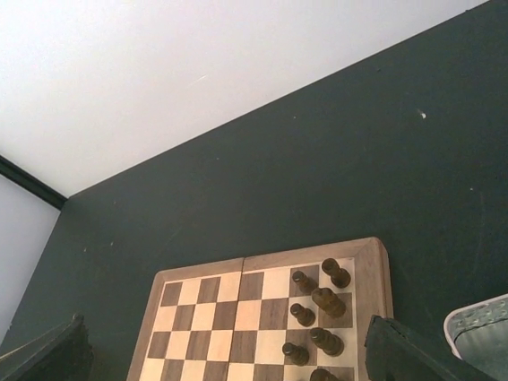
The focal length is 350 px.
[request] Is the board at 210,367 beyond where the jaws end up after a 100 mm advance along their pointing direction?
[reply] Yep
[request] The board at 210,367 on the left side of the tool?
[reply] Yep
